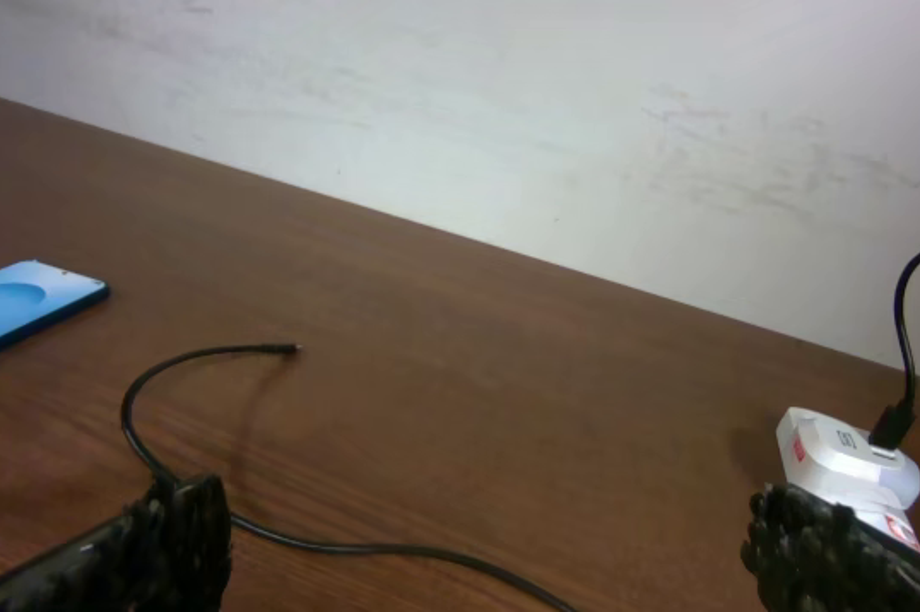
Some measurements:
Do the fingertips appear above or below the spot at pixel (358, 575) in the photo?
Above.
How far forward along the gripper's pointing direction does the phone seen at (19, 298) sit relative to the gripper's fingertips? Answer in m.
Roughly 0.268 m.
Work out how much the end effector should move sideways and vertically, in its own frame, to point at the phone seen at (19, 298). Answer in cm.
Left 33.0 cm, then down 8.2 cm.
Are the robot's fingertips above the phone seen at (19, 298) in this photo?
No.
